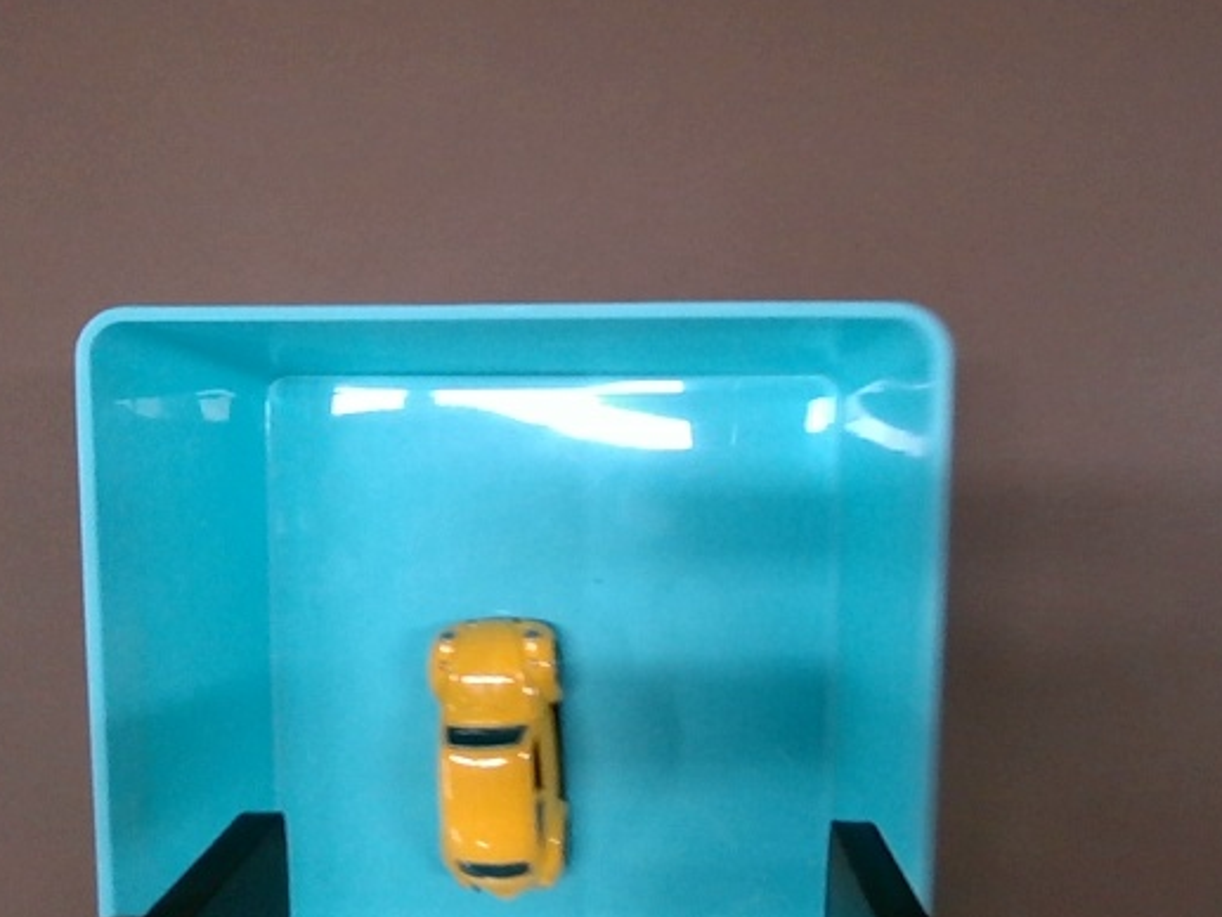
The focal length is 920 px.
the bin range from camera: 12 inches.
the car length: 4 inches.
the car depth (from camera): 13 inches.
